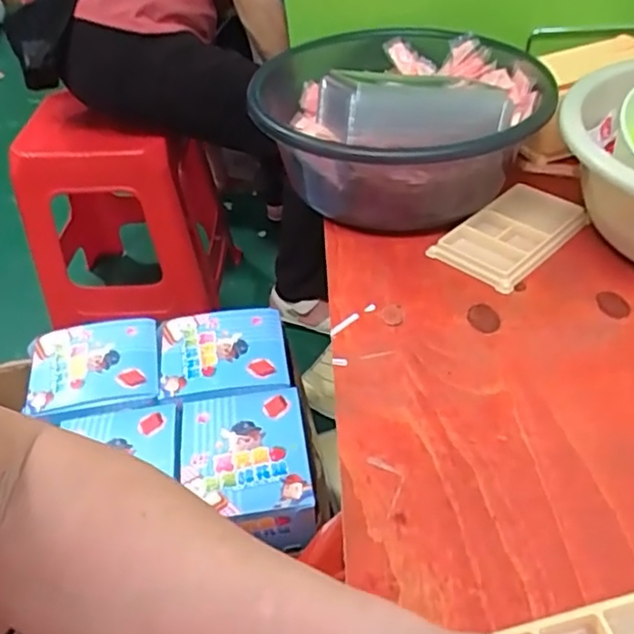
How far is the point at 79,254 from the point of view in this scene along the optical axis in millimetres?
1562

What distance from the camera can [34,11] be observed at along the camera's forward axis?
103.7 centimetres

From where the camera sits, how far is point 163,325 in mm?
885

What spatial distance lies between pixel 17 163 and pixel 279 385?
28.70 inches

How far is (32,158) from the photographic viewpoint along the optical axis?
3.778 ft

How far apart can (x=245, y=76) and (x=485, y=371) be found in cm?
73.7

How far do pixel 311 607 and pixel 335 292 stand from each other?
31.4 cm

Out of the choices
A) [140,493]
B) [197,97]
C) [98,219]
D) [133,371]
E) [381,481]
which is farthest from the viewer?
[98,219]

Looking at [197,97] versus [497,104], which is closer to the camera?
[497,104]

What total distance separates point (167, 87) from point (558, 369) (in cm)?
93.3

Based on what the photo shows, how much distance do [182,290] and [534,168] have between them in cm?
80.3

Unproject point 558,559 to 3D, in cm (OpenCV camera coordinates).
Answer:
(12.9, 12.9, 34.1)

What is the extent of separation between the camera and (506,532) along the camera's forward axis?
35.7cm

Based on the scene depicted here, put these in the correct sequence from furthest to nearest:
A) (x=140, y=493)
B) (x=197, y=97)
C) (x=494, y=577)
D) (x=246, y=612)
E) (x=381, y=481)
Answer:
(x=197, y=97) > (x=381, y=481) > (x=494, y=577) > (x=140, y=493) > (x=246, y=612)

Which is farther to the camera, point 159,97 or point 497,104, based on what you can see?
point 159,97

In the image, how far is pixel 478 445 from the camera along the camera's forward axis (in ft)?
1.313

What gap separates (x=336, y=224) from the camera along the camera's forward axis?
0.576m

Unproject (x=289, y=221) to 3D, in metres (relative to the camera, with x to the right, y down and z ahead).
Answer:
(-0.070, -0.243, 1.624)

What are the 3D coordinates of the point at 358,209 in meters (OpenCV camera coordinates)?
(0.035, -0.091, 0.543)

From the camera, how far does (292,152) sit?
54.5 centimetres

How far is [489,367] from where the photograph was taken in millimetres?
446

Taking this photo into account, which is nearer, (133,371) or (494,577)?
(494,577)

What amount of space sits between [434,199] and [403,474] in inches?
9.52
